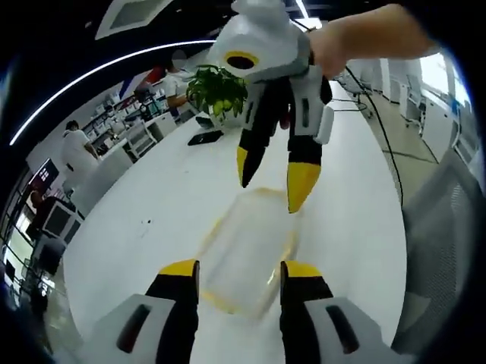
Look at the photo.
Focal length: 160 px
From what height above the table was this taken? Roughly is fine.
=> Approx. 25 cm
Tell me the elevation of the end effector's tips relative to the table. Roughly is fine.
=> Approx. 13 cm
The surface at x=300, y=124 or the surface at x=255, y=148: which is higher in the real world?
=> The surface at x=300, y=124
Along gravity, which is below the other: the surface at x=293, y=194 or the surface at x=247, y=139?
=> The surface at x=293, y=194
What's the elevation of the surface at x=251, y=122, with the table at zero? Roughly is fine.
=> Approx. 19 cm
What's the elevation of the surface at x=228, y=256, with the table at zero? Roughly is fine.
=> Approx. 0 cm
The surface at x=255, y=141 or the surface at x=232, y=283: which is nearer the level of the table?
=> The surface at x=232, y=283
